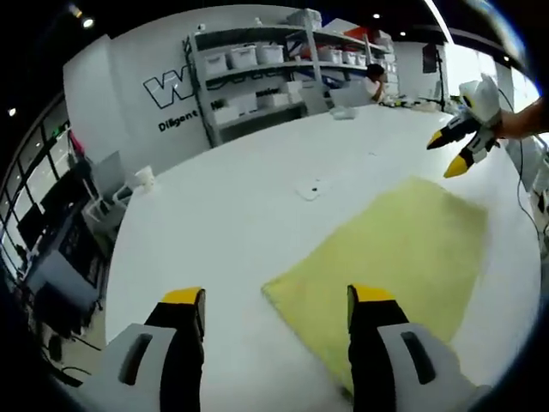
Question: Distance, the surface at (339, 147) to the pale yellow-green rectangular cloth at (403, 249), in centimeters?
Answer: 39.4 cm

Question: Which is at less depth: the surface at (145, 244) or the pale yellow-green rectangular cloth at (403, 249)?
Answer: the pale yellow-green rectangular cloth at (403, 249)

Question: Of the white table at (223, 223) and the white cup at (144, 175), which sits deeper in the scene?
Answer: the white cup

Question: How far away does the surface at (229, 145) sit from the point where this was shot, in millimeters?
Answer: 745 mm

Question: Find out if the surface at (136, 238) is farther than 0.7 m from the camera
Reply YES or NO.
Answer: NO

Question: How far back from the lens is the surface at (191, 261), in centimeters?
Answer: 26.0 cm

